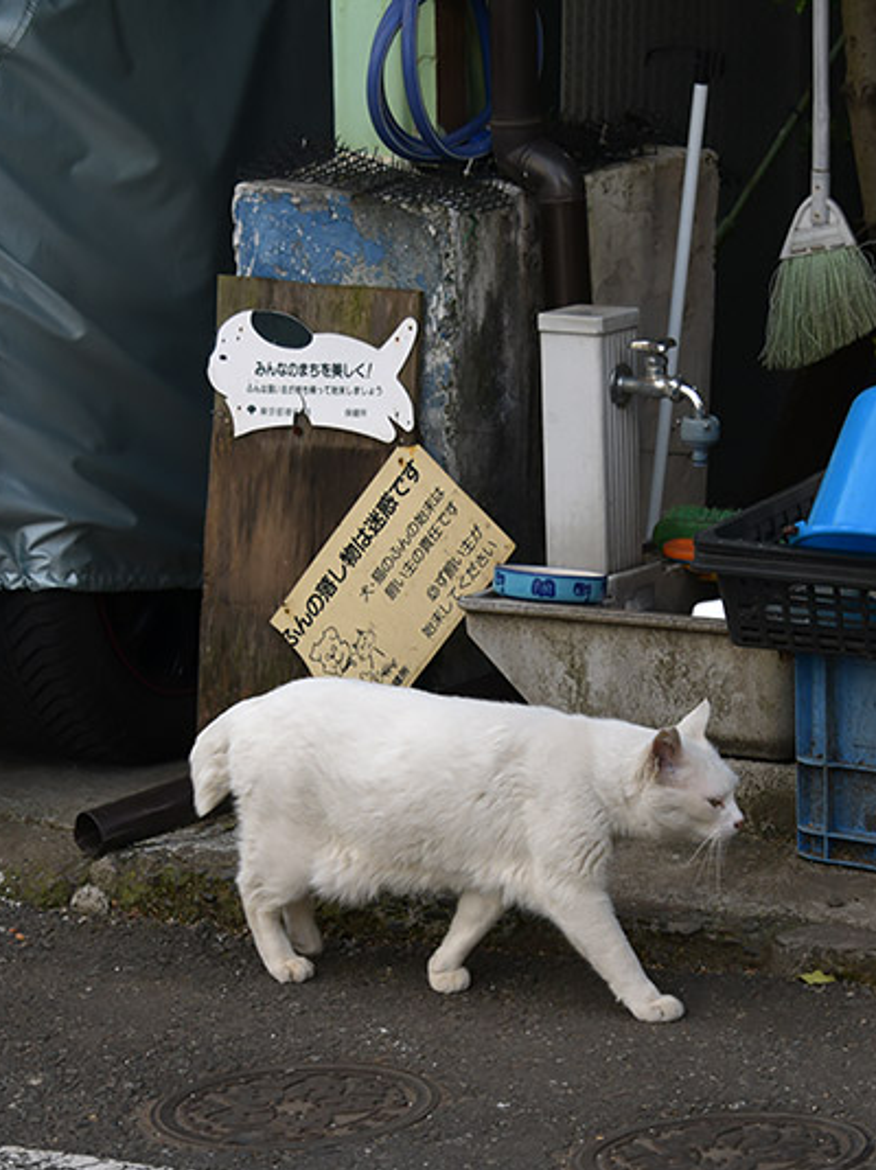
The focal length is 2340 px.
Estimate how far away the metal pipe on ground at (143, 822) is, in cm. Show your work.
Edge pixels: (73, 841), (192, 797)
True span ≈ 30.0 cm
Span in the image = sqrt((192 - 73)^2 + (841 - 797)^2) = 127 px
Distance = focal length * true span / span in the image = 2340 * 30.0 / 127 = 552.8 cm
